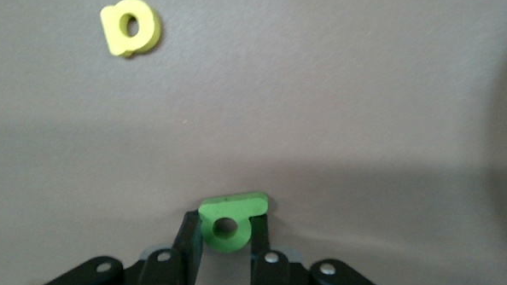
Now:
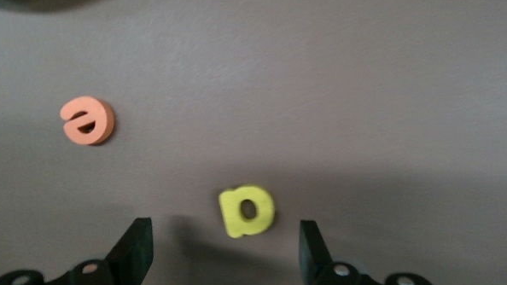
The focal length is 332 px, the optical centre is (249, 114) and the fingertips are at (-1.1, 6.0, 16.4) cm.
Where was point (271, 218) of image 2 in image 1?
[156, 30]
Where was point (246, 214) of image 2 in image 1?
[132, 33]
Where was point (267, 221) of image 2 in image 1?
[151, 33]
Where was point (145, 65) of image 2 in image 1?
out of view
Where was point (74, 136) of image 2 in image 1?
out of view
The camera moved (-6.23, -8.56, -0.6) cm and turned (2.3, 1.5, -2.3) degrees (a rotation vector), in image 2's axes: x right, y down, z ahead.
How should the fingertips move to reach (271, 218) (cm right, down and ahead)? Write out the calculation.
In image 1: (156, 30)
Lens distortion: small
Without the rotation = (156, 30) rotated by (-2.3, -1.5, 2.3) degrees = (151, 40)
Parallax in y = 40 - 218 = -178 px
Pixels from centre = 40 - 114 = -74 px
Depth = (focal length × move down - pixels from centre × move ahead) / parallax = (332 × (-8.56) - (-74) × (-0.6)) / (-178) = (-2841.92 - 44.4) / (-178) = -2886.32 / (-178) = 16.2 cm
Right of the camera = (x - centre x) × depth / focal length = (271 - 249) × 16.2 / 332 = 1.1 cm
Down from the camera = (y - centre y) × depth / focal length = (218 - 114) × 16.2 / 332 = 5.1 cm
Offset = (right, down, depth) - fingertips = (1.1, 5.1, 16.2) - (-1.1, 6.0, 16.4) = (2.2, -0.9, -0.2) cm
Between the fingers? maybe
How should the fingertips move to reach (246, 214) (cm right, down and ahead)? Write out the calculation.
In image 1: (132, 33)
Lens distortion: small
Without the rotation = (132, 33) rotated by (-2.3, -1.5, 2.3) degrees = (126, 42)
Parallax in y = 42 - 214 = -172 px
Pixels from centre = 42 - 114 = -72 px
Depth = (focal length × move down - pixels from centre × move ahead) / parallax = (332 × (-8.56) - (-72) × (-0.6)) / (-172) = (-2841.92 - 43.2) / (-172) = -2885.12 / (-172) = 16.8 cm
Right of the camera = (x - centre x) × depth / focal length = (246 - 249) × 16.8 / 332 = -0.2 cm
Down from the camera = (y - centre y) × depth / focal length = (214 - 114) × 16.8 / 332 = 5.1 cm
Offset = (right, down, depth) - fingertips = (-0.2, 5.1, 16.8) - (-1.1, 6.0, 16.4) = (0.9, -0.9, 0.4) cm
Between the fingers? yes
